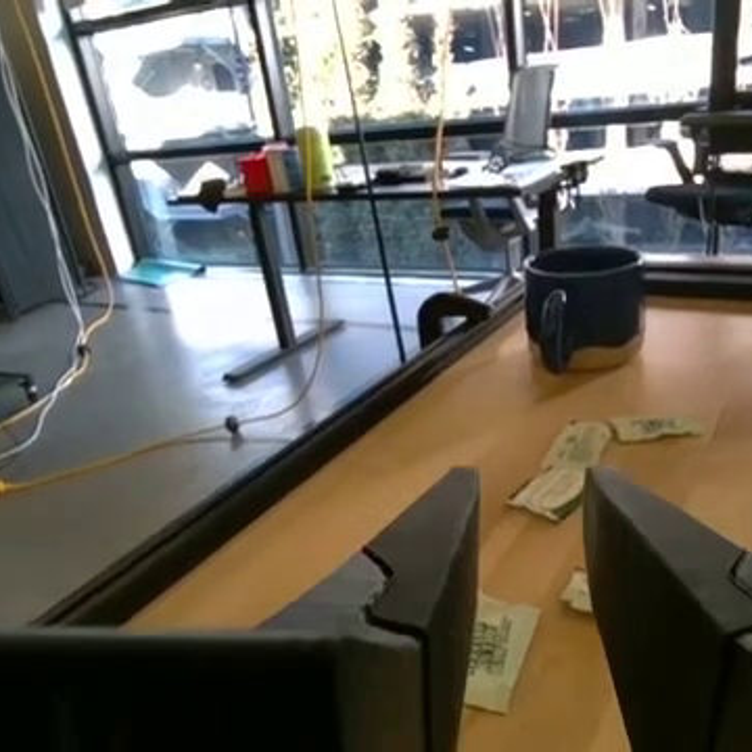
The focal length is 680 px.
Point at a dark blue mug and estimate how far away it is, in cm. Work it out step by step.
Location: (583, 280)
Edge pixels: (526, 312), (645, 306)
Apparent size = √((645 - 526)² + (312 - 306)²) = 119 px
True size ≈ 10.4 cm
Distance from the camera = focal length × true size / apparent size = 680 × 10.4 / 119 = 59.4 cm
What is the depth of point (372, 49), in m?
3.418
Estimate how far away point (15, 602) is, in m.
1.742
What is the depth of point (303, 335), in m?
3.505
